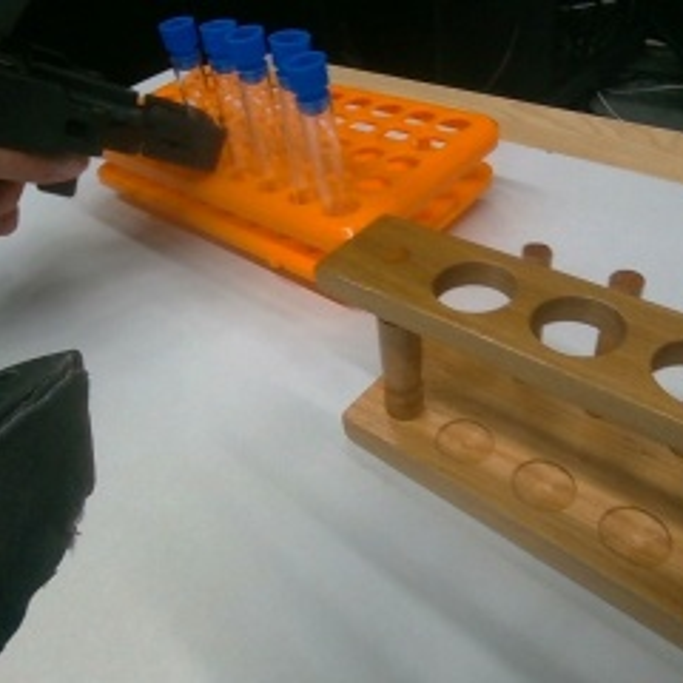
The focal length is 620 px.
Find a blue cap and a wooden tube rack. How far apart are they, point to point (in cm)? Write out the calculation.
Blue cap: pixel (177, 32), depth ≈ 28.9 cm
Wooden tube rack: pixel (542, 433), depth ≈ 21.5 cm
Difference across the image ≈ 22.9 cm
Depth difference = 28.9 - 21.5 = 7.4 cm
Straight-line distance = sqrt(difference across the image^2 + depth difference^2) = sqrt(22.9^2 + 7.4^2) = 24.1 cm
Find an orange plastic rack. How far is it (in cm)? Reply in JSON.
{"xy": [416, 146], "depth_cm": 31.7}
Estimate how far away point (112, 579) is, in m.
0.22
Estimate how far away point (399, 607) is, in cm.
19.4
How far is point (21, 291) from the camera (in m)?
0.36
